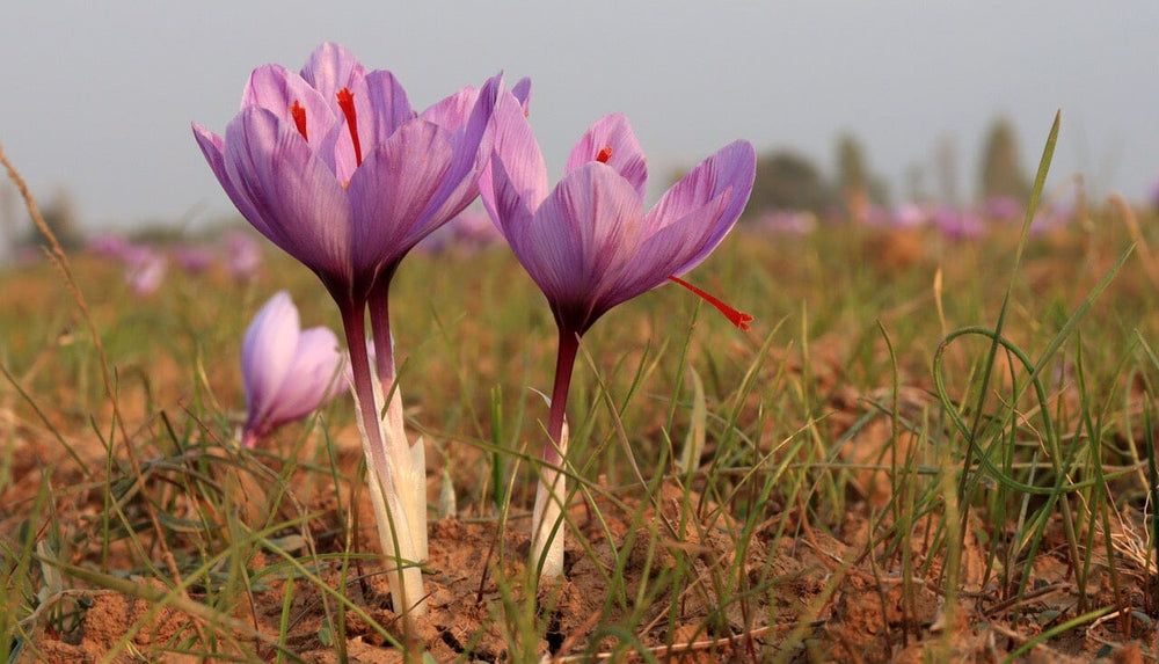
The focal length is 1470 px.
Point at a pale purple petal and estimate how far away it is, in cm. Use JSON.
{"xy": [289, 191], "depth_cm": 24.1}
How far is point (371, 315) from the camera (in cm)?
26.9
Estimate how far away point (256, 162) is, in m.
0.240
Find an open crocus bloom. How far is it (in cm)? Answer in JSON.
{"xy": [600, 250], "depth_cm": 24.8}
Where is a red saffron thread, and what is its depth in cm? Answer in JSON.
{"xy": [719, 305], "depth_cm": 25.9}
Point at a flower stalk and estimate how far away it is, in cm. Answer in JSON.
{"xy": [384, 475], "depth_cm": 26.2}
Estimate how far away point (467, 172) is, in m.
0.249
